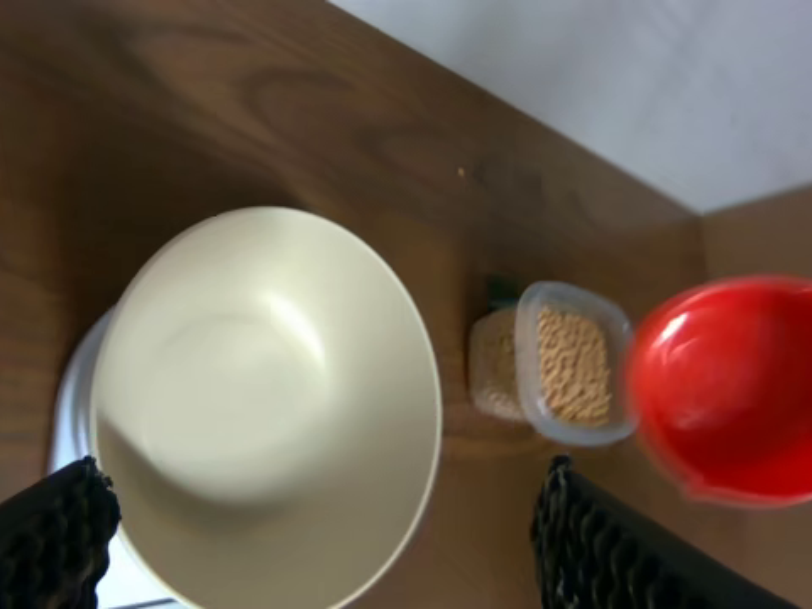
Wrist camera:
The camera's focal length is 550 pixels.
> How far ahead, along the approach direction, is the red scoop from the gripper fingers, in centimetres? Roughly is fine. Spell it out.
Six centimetres
> How far does the arm still need to advance before the fingertips are even with the white bowl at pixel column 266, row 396, in centimetres? Roughly is fine. Spell it out.
Seventeen centimetres
> Which direction, left or right, aligns the end effector with the red scoop?
Right
> Estimate how far the white bowl sits to the left or right of the gripper tips. I need it in centimetres. Roughly is fine. Spell it out.
Left: three centimetres
